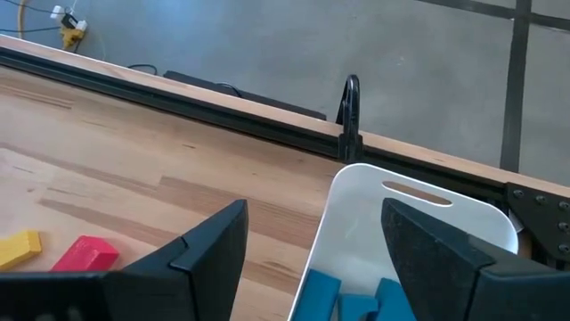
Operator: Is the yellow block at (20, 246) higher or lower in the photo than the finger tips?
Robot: lower
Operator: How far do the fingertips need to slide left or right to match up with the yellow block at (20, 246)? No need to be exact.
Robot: 0.28 metres to the left
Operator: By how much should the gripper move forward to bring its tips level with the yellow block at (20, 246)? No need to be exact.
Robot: 0.14 metres
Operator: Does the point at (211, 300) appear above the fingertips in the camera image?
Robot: no
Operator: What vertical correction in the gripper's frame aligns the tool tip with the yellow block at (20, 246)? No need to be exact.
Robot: 0.12 metres down
